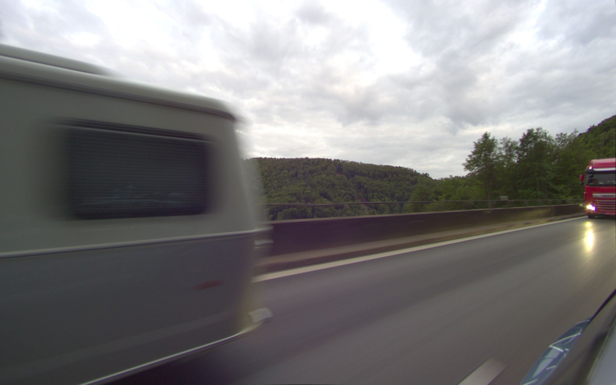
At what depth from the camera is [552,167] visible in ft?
239

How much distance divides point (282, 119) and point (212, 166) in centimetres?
73

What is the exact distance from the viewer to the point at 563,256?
751 centimetres

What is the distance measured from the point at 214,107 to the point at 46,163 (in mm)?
999

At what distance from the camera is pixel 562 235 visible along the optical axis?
11.2m

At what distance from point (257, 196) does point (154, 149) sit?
2.62 feet

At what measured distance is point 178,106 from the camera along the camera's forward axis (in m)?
2.04

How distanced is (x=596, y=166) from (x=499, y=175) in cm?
6156

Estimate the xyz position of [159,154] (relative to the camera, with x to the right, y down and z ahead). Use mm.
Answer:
(-892, -203, 1974)

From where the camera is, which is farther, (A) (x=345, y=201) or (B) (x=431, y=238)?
(B) (x=431, y=238)

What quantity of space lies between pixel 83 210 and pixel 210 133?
34.0 inches

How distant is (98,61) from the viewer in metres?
1.92

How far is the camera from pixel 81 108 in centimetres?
172

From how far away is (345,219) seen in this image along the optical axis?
834 cm

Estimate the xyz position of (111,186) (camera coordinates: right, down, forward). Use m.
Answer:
(-1.08, -0.01, 1.79)

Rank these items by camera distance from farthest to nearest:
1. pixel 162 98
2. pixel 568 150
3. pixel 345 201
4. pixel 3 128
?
pixel 568 150 → pixel 345 201 → pixel 162 98 → pixel 3 128

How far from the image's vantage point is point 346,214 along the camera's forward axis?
8.61 m

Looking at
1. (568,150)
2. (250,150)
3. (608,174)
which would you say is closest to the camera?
(250,150)

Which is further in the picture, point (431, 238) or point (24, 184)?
point (431, 238)

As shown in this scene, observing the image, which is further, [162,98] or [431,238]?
[431,238]

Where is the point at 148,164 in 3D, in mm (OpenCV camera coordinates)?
(-937, -143, 1922)

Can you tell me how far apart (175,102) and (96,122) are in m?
0.47

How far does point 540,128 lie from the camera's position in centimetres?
7419
